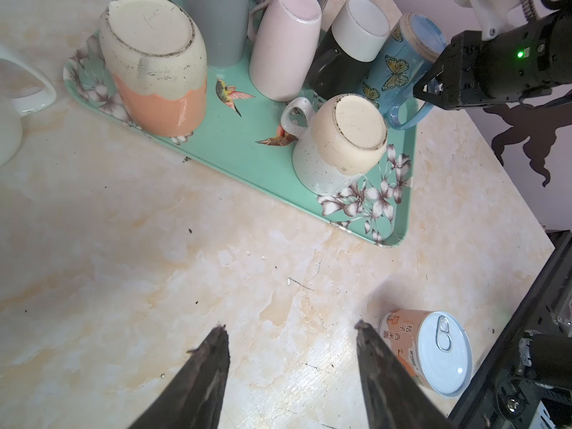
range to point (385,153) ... 38.4 centimetres
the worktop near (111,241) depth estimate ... 23.7 centimetres
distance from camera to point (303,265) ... 29.4 centimetres
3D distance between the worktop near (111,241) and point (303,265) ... 20.2 centimetres
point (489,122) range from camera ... 53.9 centimetres
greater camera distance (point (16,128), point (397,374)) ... point (16,128)
